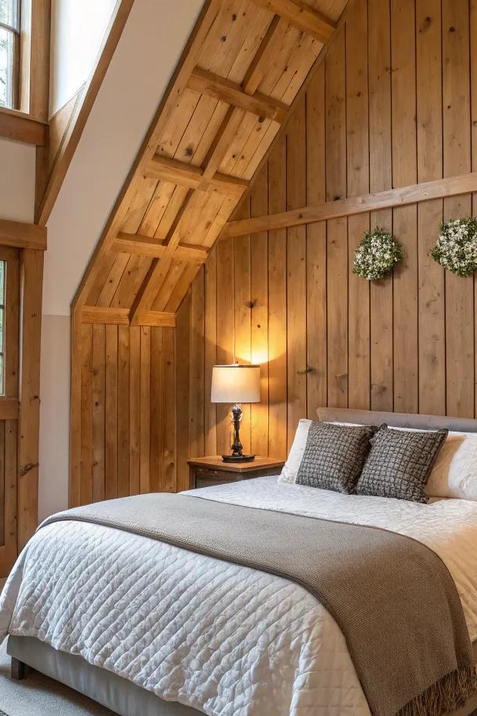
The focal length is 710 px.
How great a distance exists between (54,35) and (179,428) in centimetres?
278

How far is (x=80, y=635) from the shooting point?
8.58ft

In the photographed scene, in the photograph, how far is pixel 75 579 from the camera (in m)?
2.71

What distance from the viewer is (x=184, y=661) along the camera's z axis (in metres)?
2.25

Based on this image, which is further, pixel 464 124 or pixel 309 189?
pixel 309 189

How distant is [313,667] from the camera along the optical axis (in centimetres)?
191

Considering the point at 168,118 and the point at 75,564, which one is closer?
the point at 75,564

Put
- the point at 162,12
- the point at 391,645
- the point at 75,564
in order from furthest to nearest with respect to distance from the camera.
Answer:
the point at 162,12, the point at 75,564, the point at 391,645

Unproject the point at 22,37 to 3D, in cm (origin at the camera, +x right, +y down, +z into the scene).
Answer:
(-128, -191, 425)

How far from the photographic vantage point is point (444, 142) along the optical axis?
3.85 meters

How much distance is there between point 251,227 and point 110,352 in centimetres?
130

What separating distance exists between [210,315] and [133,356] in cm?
62

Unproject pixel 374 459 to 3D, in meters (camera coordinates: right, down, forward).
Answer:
(0.66, 0.49, 3.43)

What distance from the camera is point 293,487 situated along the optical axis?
366cm

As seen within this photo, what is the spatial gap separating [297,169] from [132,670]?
326 centimetres

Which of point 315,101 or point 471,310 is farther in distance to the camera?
point 315,101

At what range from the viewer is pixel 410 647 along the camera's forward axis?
7.00 ft

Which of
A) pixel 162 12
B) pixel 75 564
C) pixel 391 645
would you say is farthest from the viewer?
pixel 162 12

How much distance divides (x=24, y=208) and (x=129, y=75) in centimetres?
105

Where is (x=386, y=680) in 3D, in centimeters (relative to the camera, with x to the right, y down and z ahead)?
(42, 90, 202)

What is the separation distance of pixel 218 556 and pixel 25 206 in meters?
2.77

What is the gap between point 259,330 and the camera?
16.0 feet

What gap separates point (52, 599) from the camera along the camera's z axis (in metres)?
2.78
